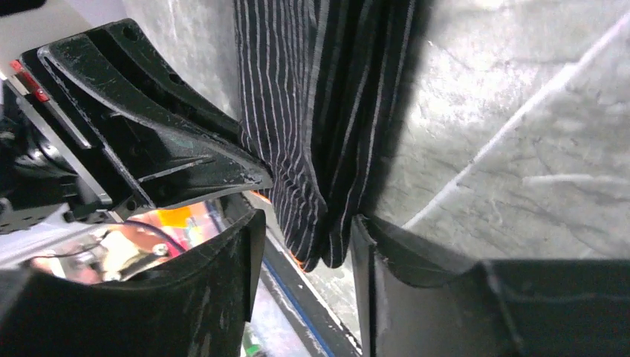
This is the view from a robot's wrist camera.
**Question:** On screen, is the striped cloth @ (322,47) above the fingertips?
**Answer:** yes

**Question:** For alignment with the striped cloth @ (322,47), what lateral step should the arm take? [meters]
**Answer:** right by 0.006 m

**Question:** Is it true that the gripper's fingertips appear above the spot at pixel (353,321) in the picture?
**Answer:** yes

